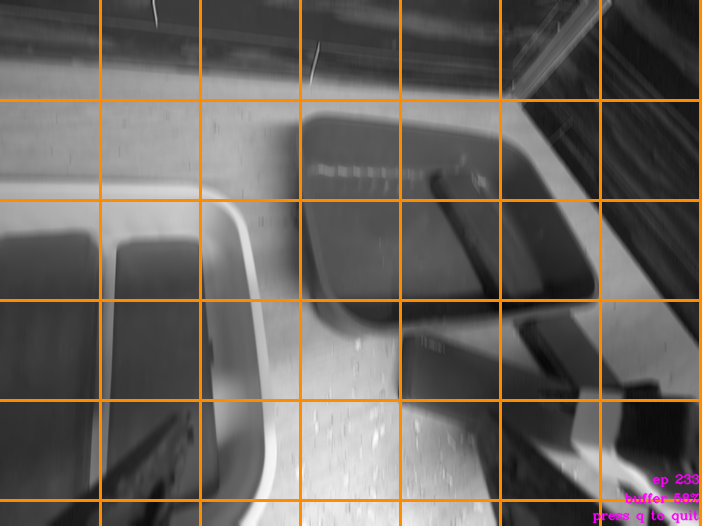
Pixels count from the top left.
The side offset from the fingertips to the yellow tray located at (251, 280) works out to 6 cm left.
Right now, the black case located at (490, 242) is 38 cm from the gripper tips.
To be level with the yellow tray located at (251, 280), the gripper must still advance 15 cm.
